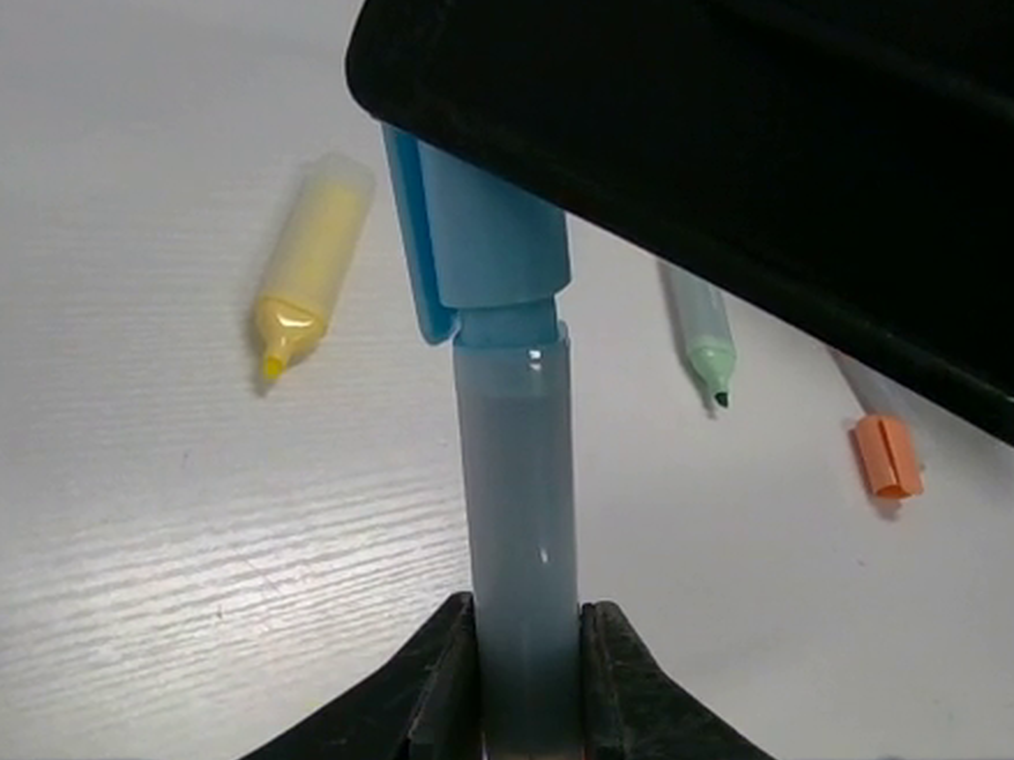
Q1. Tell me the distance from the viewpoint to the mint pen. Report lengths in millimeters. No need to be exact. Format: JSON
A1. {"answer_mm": 392}

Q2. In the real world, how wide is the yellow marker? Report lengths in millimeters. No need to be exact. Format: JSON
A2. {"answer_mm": 25}

